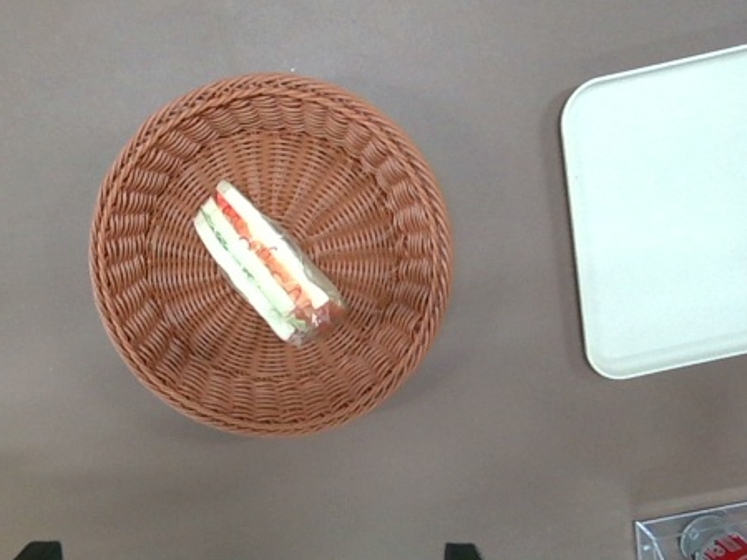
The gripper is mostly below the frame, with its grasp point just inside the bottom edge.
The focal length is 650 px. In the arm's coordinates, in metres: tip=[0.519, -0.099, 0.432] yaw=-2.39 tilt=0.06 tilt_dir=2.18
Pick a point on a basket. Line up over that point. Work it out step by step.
Basket: pixel (319, 158)
Where the gripper would land: (290, 321)
Offset right in the picture ≈ 0.023 m
Offset up in the picture ≈ 0.118 m
Picture right, in the arm's axes = (cos(yaw), sin(yaw)) = (cos(-2.39), sin(-2.39)) = (-0.731, -0.683)
Picture up, in the arm's axes = (-sin(yaw), cos(yaw)) = (0.683, -0.731)
Move = offset right × picture right + offset up × picture up = 0.023 × (-0.731, -0.683) + 0.118 × (0.683, -0.731) = (0.064, -0.102) m
Goal = tip + move = (0.519, -0.099) + (0.064, -0.102) = (0.583, -0.201) m
Distance to move = √(0.064² + (-0.102)²) = 0.120 m
Lined up already (within 0.02 m)? 0.120 ≥ 0.02, so no
